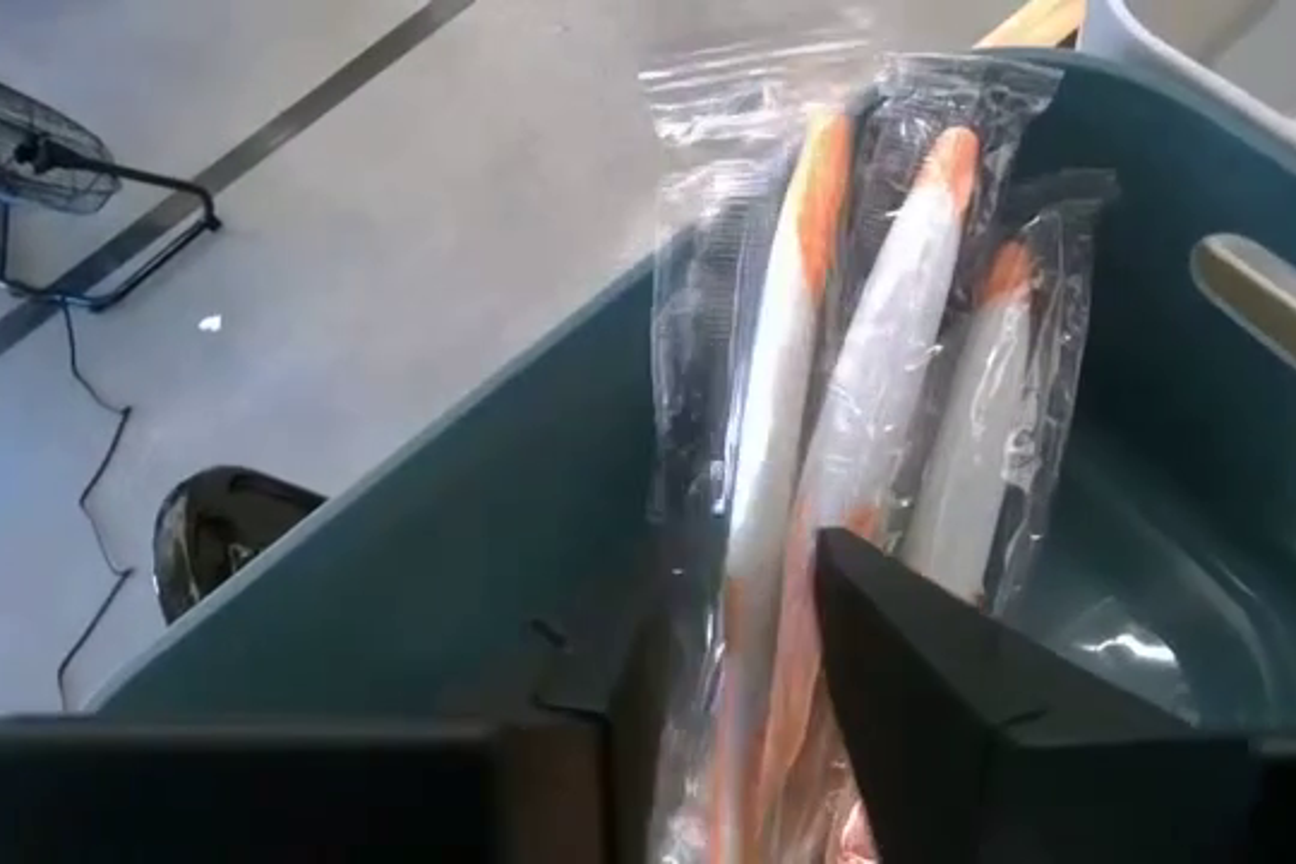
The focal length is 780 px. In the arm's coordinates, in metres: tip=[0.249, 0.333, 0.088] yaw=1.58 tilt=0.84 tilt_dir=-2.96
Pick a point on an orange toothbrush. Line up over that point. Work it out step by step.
Orange toothbrush: at (742, 577)
Going straight down, the gripper lands at: (755, 591)
Gap right in the picture ≈ -0.002 m
Gap up in the picture ≈ 0.002 m
Picture right, in the arm's axes = (cos(yaw), sin(yaw)) = (cos(1.58), sin(1.58)) = (-0.009, 1.000)
Picture up, in the arm's axes = (-sin(yaw), cos(yaw)) = (-1.000, -0.009)
Move = gap right · picture right + gap up · picture up = -0.002 · (-0.009, 1.000) + 0.002 · (-1.000, -0.009) = (-0.002, -0.002) m
Target = tip + move = (0.249, 0.333) + (-0.002, -0.002) = (0.247, 0.331) m
Length of the move = √((-0.002)² + (-0.002)²) = 0.003 m
Lined up already (within 0.02 m)? 0.003 < 0.02, so yes
